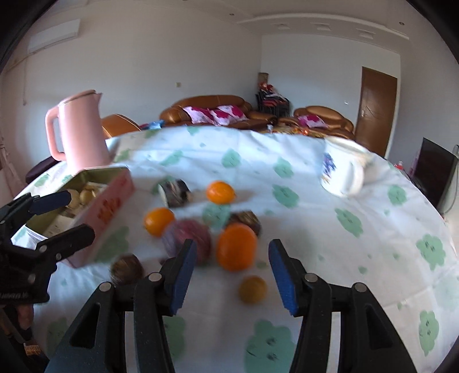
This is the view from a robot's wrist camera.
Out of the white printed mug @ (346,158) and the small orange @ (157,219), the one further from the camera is the white printed mug.
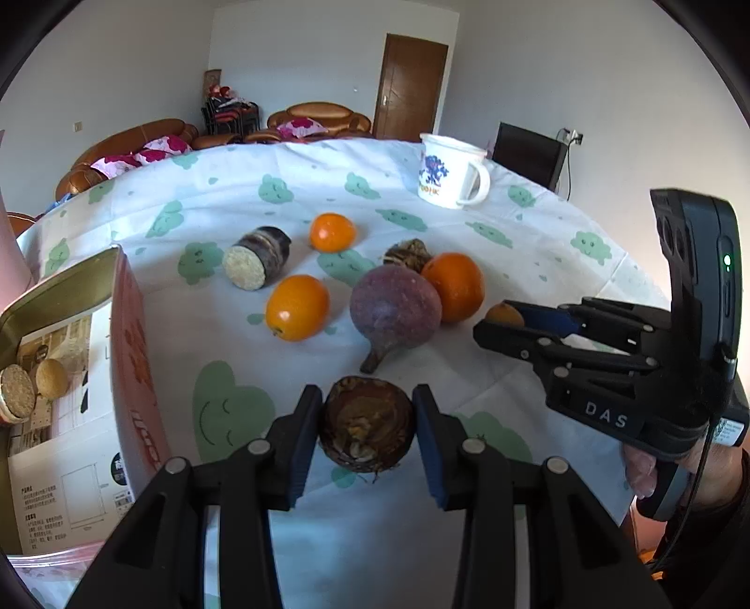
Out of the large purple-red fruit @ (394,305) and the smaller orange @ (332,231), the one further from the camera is the smaller orange.
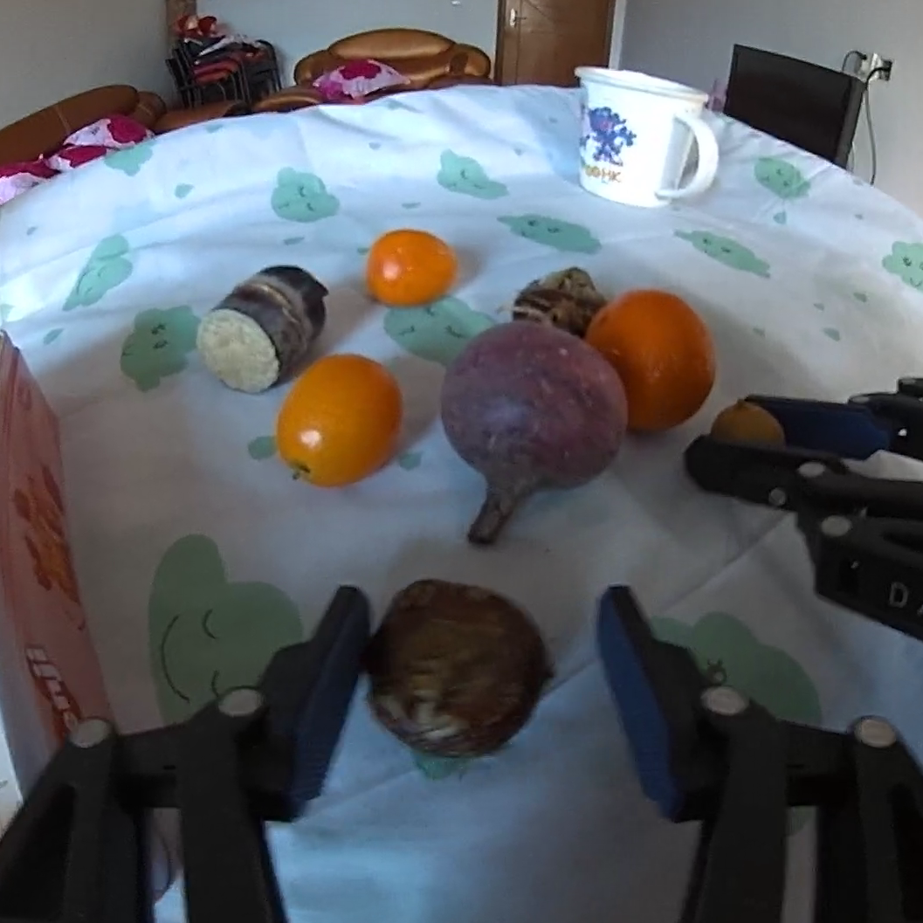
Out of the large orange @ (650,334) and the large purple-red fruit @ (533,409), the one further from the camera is the large orange.
